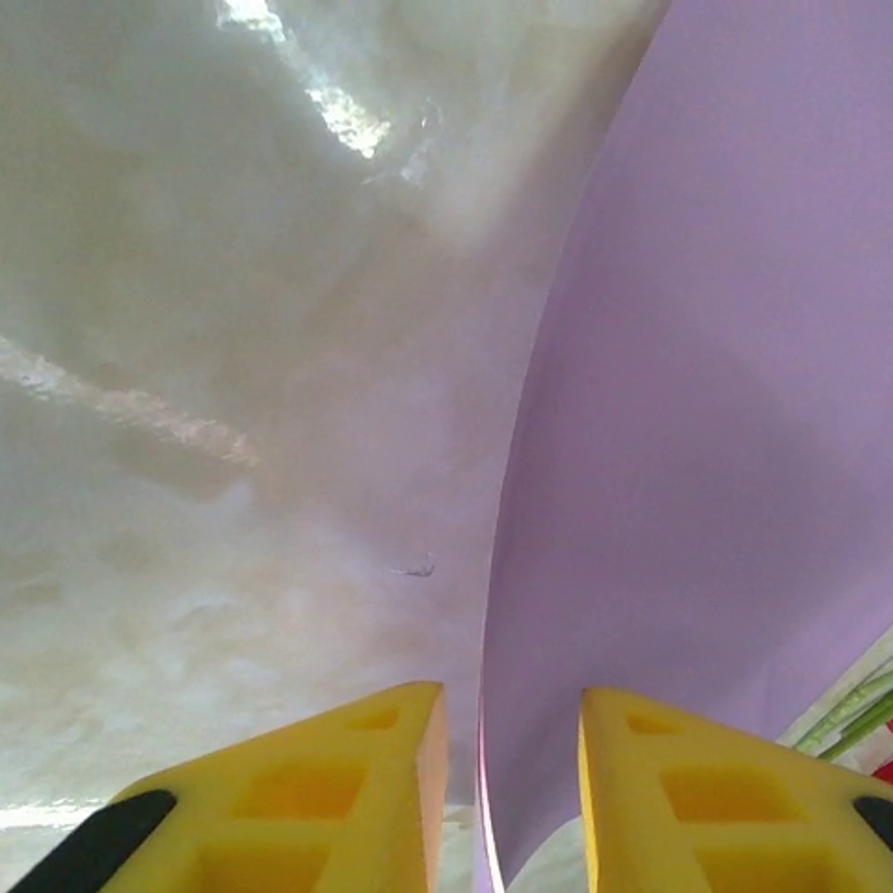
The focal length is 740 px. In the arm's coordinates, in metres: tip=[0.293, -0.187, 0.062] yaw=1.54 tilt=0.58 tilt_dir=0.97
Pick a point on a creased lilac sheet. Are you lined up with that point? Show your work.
Creased lilac sheet: at (828, 330)
Spot straight below the gripper: (378, 481)
Gap right in the image ≈ 0.100 m
Gap up in the image ≈ 0.002 m
Image right, in the arm's axes = (cos(yaw), sin(yaw)) = (cos(1.54), sin(1.54)) = (0.031, 1.000)
Image up, in the arm's axes = (-sin(yaw), cos(yaw)) = (-1.000, 0.031)
Move = gap right · image right + gap up · image up = 0.100 · (0.031, 1.000) + 0.002 · (-1.000, 0.031) = (0.001, 0.100) m
Goal = tip + move = (0.293, -0.187) + (0.001, 0.100) = (0.294, -0.087) m
Distance to move = √(0.001² + 0.100²) = 0.100 m
Lined up (within 0.02 m)? 0.100 ≥ 0.02, so no
